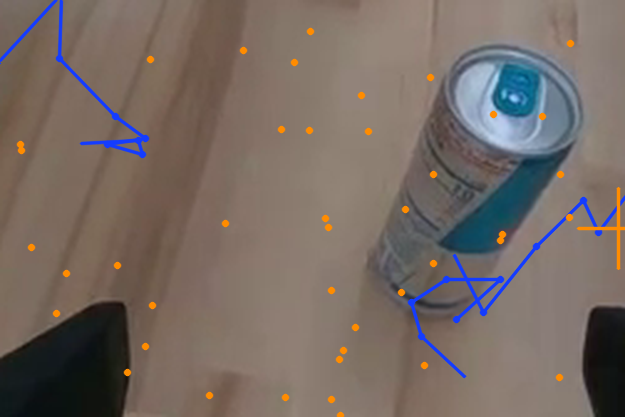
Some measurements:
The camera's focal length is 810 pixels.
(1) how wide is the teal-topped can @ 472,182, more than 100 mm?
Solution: no
